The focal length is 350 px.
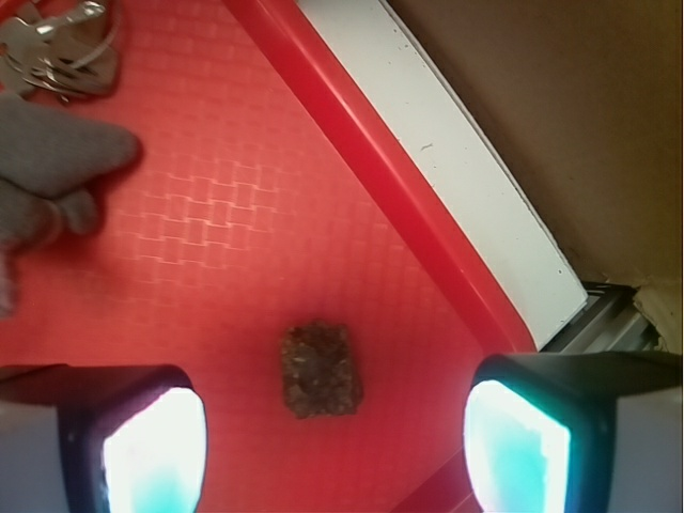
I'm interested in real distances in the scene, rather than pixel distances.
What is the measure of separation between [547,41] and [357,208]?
91 mm

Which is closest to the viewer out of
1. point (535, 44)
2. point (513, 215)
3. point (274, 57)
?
point (535, 44)

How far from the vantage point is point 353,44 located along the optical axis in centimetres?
15.1

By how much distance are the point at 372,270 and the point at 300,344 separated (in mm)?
46

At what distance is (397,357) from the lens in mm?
154

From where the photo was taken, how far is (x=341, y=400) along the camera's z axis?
12.3 centimetres

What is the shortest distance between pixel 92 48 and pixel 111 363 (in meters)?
0.123

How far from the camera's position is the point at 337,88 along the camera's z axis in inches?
5.31

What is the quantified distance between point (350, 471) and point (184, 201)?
13.4cm

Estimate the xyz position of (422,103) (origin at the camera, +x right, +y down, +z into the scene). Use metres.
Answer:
(0.044, -0.072, 0.157)

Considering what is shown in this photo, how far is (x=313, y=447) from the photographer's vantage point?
14.8cm

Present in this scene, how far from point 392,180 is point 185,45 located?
0.330ft

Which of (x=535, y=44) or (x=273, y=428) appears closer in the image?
(x=535, y=44)

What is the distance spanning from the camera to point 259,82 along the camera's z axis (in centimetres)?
14.3

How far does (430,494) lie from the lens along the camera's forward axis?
152 mm

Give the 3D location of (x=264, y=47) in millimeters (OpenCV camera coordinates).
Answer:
(-25, -88, 141)

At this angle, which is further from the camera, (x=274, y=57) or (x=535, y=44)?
(x=274, y=57)

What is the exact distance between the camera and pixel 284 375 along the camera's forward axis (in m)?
0.126

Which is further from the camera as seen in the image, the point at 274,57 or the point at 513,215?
the point at 513,215

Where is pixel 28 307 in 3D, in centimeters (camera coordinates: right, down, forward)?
(-11.6, 1.8, 12.9)

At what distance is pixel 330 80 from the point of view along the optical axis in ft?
0.441

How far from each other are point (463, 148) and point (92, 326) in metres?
0.176

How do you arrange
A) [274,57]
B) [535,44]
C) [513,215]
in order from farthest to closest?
[513,215], [274,57], [535,44]
